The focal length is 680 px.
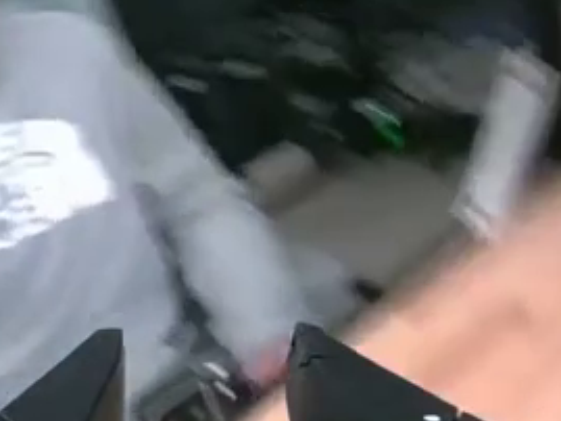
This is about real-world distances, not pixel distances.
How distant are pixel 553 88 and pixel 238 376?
380mm

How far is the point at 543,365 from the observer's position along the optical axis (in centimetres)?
45.9

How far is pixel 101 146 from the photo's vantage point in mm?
535

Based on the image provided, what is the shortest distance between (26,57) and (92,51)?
0.059 metres

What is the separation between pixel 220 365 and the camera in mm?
468

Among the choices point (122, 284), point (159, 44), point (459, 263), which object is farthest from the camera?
point (159, 44)

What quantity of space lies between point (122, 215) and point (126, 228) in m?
0.010

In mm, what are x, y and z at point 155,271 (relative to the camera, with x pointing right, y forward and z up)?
(-101, 534, -49)

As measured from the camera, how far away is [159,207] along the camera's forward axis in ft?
1.852

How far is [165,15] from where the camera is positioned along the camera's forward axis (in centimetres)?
93.9

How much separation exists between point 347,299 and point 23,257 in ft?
0.888

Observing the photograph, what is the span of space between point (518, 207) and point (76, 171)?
386 millimetres

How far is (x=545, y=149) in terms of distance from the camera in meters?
0.676

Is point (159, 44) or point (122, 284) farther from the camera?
point (159, 44)

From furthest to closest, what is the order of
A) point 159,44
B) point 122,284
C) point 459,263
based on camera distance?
point 159,44, point 459,263, point 122,284

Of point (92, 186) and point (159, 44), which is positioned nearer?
point (92, 186)

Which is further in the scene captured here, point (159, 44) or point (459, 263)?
point (159, 44)

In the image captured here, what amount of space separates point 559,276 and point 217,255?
252 millimetres

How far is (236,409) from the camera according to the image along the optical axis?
46.1cm

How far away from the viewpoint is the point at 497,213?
0.629 meters

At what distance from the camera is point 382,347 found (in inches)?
20.18

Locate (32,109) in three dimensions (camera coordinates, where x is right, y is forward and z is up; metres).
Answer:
(-0.195, 0.514, 0.080)

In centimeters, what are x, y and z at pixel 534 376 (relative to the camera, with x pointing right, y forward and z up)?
(15.4, 45.0, -10.4)
